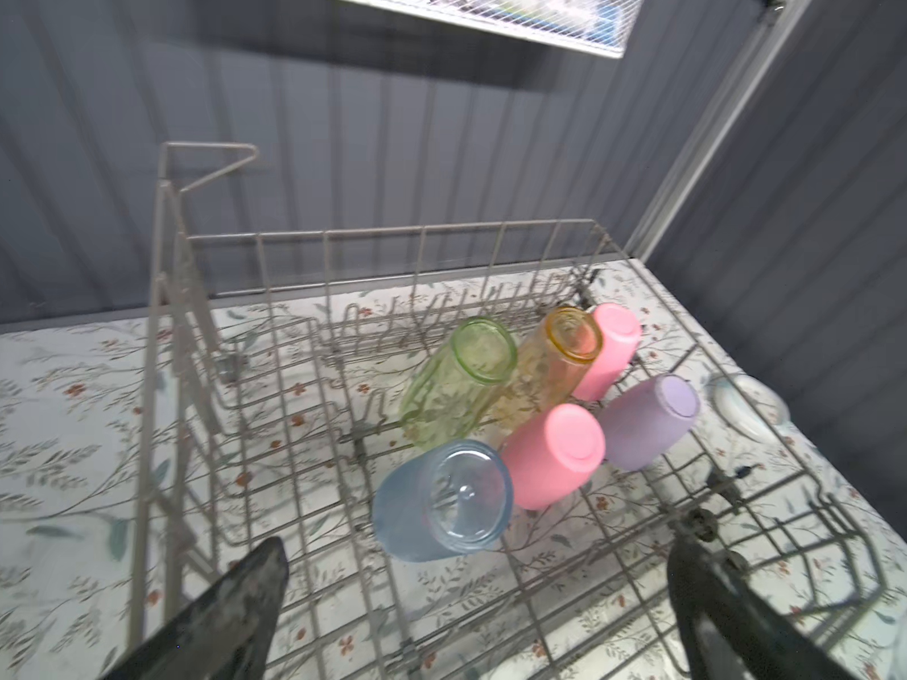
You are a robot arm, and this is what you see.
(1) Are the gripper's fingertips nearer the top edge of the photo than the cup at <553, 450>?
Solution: No.
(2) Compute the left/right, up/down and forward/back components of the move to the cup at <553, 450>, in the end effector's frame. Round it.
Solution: Using the gripper's own axes, the move from the fingertips to the cup at <553, 450> is 7 centimetres to the right, 14 centimetres down and 19 centimetres forward.
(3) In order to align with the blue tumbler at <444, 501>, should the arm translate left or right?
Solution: Left, no doubt.
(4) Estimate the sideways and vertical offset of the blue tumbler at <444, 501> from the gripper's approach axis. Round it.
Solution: Shift 2 centimetres to the left and 11 centimetres down.
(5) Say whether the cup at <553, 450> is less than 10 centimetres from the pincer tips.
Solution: No.
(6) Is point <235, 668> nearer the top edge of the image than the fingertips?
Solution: No.
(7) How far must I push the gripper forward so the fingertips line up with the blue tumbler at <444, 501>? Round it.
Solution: 11 centimetres more.
